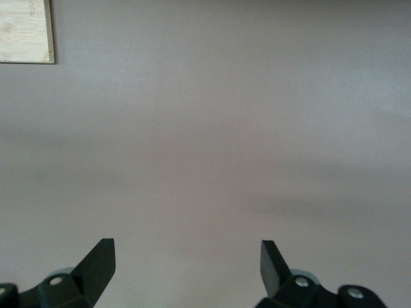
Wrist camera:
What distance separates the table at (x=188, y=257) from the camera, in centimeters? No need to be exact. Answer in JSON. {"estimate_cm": 61}
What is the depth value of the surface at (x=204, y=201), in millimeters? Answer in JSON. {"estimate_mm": 574}
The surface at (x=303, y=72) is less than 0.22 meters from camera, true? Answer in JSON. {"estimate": false}
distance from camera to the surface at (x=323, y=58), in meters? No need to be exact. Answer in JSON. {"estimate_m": 0.50}
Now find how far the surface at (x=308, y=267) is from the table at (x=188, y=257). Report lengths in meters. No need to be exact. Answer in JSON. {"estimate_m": 0.29}
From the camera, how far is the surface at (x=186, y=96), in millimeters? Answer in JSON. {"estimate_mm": 527}
